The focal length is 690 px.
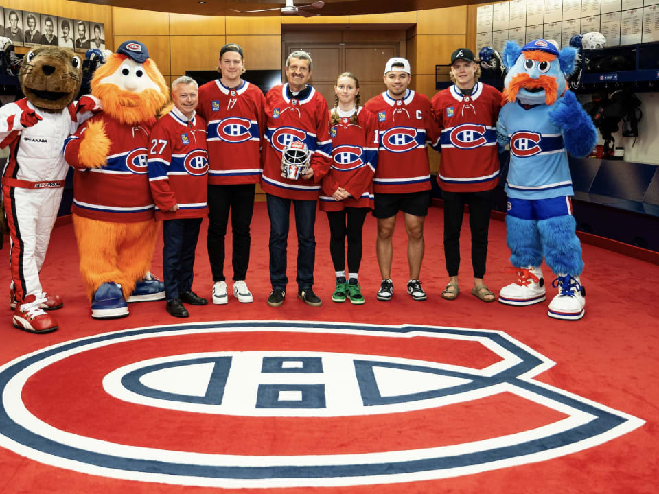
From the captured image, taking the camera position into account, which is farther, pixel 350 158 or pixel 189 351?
pixel 350 158

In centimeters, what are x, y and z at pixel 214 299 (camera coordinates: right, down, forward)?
(-69, 32, 414)

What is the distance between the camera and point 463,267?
5265 mm

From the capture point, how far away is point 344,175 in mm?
4016

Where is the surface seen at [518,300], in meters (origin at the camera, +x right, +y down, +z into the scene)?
(1.13, 0.32, 4.22)

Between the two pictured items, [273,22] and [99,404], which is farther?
[273,22]

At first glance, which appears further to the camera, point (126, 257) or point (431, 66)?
point (431, 66)

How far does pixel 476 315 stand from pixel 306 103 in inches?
60.9

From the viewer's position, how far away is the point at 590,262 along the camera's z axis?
5537 millimetres

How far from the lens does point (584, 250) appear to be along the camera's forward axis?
5.98 m

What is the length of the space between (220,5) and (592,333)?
5975mm

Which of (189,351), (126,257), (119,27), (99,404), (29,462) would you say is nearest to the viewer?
(29,462)

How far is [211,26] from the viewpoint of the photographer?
936 centimetres

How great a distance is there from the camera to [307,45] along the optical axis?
10.0 m

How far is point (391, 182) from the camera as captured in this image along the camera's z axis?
409 centimetres

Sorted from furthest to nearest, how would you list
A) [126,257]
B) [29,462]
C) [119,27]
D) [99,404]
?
1. [119,27]
2. [126,257]
3. [99,404]
4. [29,462]

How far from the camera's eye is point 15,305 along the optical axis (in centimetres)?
385

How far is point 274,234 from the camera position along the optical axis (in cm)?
406

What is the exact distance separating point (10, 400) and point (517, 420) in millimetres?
1980

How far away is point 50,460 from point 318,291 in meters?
2.48

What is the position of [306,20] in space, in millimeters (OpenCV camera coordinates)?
(-309, -3028, 9254)

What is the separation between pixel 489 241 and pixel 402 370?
3.62m

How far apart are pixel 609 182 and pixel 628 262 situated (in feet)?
4.50
